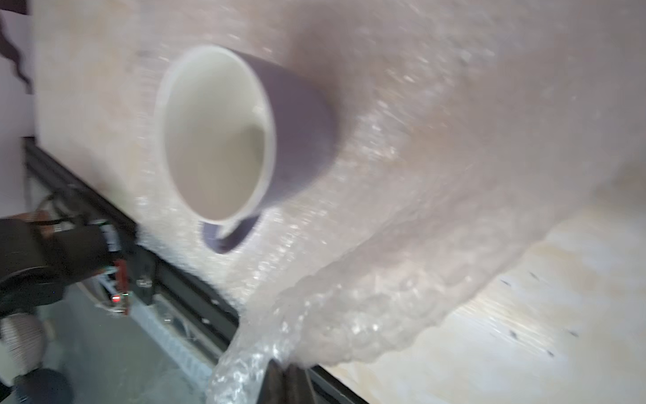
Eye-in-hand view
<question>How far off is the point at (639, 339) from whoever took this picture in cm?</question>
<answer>~16.4 centimetres</answer>
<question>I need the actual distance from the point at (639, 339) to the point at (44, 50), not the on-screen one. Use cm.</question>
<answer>~65.1 centimetres</answer>
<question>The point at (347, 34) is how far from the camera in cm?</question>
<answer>~19.9 centimetres</answer>
